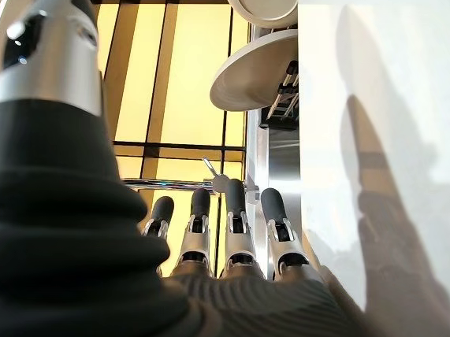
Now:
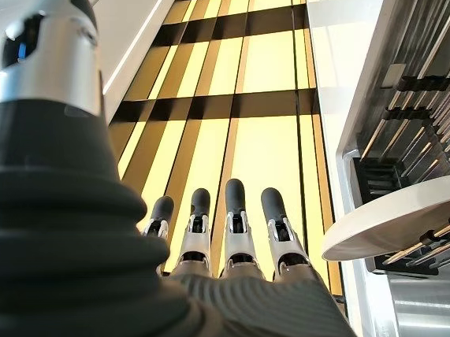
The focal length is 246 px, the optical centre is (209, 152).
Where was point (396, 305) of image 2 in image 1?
[269, 145]
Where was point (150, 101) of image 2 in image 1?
out of view
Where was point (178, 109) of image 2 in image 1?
out of view
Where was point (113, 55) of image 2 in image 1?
out of view
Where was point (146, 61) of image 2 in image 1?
out of view
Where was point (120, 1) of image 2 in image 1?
out of view
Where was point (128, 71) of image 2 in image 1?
out of view
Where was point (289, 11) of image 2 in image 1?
out of view
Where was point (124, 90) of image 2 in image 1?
out of view
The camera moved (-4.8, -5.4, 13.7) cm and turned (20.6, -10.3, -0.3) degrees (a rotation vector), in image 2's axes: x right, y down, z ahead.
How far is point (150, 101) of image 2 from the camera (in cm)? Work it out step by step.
Match in image 1: out of view, so can't triangulate
Estimated depth ≈ 101.9 cm
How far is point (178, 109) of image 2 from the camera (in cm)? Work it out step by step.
Match in image 1: out of view, so can't triangulate
Estimated depth ≈ 100.6 cm
